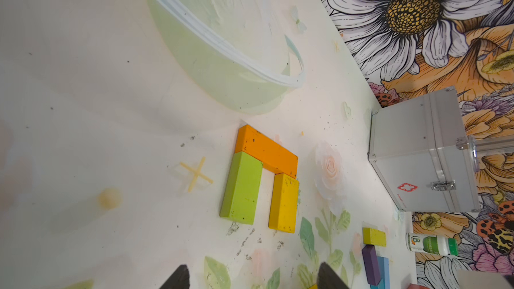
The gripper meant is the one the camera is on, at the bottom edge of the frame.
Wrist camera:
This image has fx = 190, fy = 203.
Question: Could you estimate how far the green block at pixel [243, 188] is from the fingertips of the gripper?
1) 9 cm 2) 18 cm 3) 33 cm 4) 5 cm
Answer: 1

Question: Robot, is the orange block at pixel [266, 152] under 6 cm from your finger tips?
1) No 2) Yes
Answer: 1

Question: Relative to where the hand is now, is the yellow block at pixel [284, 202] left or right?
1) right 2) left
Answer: 1

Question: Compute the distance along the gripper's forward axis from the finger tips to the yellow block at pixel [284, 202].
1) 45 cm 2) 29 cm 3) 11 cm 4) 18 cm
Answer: 3

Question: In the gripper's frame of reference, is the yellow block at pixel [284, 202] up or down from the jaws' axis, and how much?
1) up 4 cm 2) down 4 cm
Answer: 2

